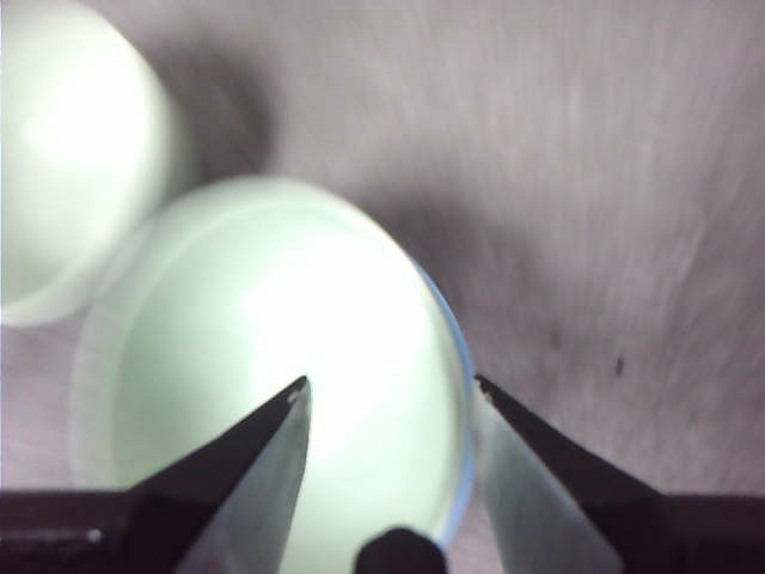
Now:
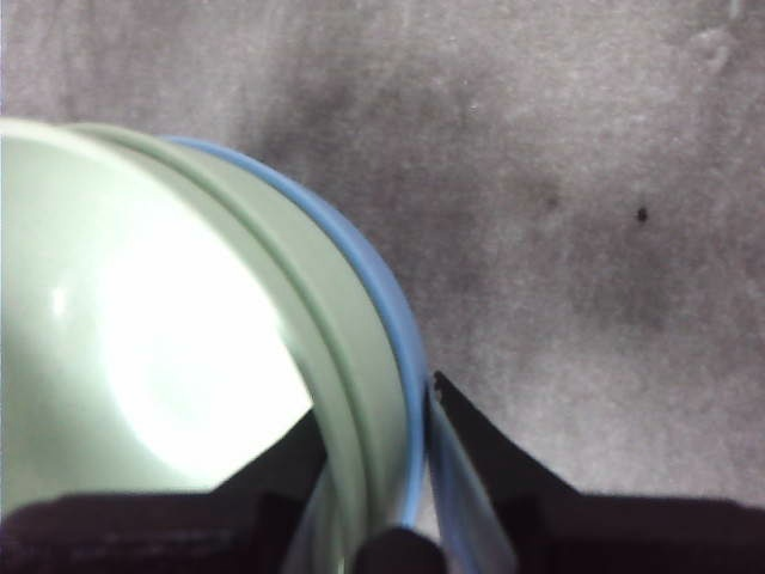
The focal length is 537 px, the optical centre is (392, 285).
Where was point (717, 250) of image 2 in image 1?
[671, 401]
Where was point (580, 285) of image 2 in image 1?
[569, 408]
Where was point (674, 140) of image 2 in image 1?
[648, 317]
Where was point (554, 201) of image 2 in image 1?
[557, 341]
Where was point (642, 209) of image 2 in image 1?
[621, 361]
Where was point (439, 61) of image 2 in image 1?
[485, 222]
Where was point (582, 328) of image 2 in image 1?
hidden
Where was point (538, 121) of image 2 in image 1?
[553, 281]
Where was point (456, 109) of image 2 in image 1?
[493, 259]
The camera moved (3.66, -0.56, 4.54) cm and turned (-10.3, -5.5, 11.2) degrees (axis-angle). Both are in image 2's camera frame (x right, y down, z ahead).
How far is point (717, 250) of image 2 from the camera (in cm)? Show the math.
Same point in image 1: (671, 401)
Lens distortion: small
With the camera's turn undone = (671, 401) rotated by (10.3, 5.5, -11.2) degrees = (744, 243)
Disparity in x = 744 − 717 = 27 px
Pixels from centre = 744 − 392 = 352 px
Depth = (focal length × move right − pixels from centre × move ahead) ÷ disparity = (537 × 3.66 − 352 × 4.54) ÷ 27 = (1965.42 − 1598.08) ÷ 27 = 367.34 ÷ 27 = 13.6 cm
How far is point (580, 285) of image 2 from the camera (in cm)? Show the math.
Same point in image 1: (569, 408)
Lens distortion: small
With the camera's turn undone = (569, 408) rotated by (10.3, 5.5, -11.2) degrees = (636, 271)
Disparity in x = 636 − 580 = 56 px
Pixels from centre = 636 − 392 = 244 px
Depth = (focal length × move right − pixels from centre × move ahead) ÷ disparity = (537 × 3.66 − 244 × 4.54) ÷ 56 = (1965.42 − 1107.76) ÷ 56 = 857.66 ÷ 56 = 15.3 cm
